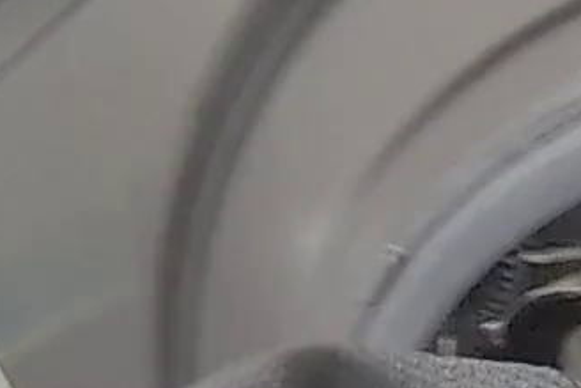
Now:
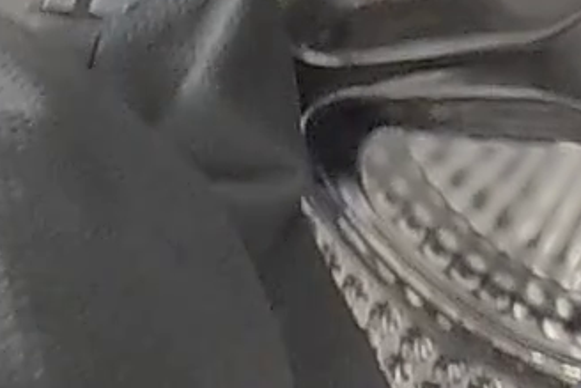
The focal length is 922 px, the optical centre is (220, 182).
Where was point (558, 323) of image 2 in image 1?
out of view
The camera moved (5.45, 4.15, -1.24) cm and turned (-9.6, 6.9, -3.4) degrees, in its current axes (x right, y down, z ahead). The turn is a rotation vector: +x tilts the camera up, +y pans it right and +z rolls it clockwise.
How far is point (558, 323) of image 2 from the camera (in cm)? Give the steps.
Same point in image 1: out of view, so can't triangulate
Estimated depth ≈ 58.8 cm
